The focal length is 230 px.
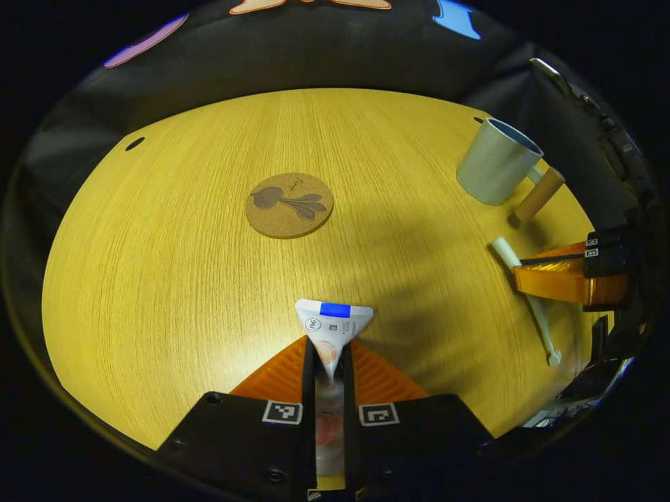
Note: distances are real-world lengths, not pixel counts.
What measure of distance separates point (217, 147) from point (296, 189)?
0.560ft

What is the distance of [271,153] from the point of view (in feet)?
0.807

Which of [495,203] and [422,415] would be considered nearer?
[422,415]

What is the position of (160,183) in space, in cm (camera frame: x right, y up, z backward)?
(-23.7, 10.5, -22.1)

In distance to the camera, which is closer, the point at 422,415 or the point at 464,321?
the point at 422,415

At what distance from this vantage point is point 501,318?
159mm

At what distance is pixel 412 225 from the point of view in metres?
0.201

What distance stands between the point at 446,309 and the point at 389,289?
0.053m

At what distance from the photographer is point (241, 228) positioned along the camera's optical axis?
0.630 ft

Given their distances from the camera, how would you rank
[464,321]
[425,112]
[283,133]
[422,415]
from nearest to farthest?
[422,415] < [464,321] < [283,133] < [425,112]

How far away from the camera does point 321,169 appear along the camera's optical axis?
232 millimetres

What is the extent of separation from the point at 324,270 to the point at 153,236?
192mm

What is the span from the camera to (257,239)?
0.187m

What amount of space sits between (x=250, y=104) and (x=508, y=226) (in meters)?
0.502

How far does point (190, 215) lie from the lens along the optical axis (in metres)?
0.197

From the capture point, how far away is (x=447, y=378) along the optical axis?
13.5cm

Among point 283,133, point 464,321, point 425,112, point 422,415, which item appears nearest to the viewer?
point 422,415

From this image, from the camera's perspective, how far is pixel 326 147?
25.3 cm

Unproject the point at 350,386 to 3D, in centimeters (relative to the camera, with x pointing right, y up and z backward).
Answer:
(0.7, -7.1, -8.5)

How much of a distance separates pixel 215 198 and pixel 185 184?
64mm

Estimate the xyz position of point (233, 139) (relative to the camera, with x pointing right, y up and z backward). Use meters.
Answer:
(-0.149, 0.188, -0.266)

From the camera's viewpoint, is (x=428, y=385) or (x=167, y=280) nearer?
(x=428, y=385)

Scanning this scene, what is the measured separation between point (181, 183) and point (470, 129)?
0.544 meters
